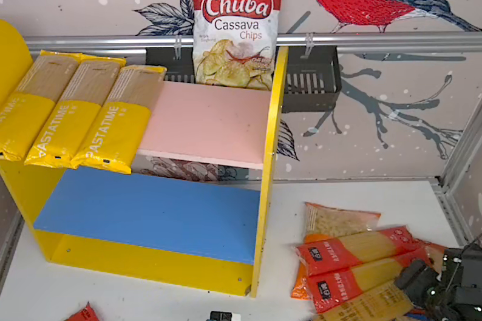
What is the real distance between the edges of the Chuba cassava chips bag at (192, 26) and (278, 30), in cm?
17.0
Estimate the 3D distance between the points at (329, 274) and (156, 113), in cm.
50.6
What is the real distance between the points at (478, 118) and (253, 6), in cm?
64.4
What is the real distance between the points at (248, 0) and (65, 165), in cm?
48.0
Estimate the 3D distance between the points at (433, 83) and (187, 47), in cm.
59.1
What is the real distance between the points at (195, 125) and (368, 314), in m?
0.515
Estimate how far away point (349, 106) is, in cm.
108.9
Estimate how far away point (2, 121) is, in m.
0.743
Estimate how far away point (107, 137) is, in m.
0.714
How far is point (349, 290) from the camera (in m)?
0.953
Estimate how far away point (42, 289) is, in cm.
103.0
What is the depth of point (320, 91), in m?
0.949
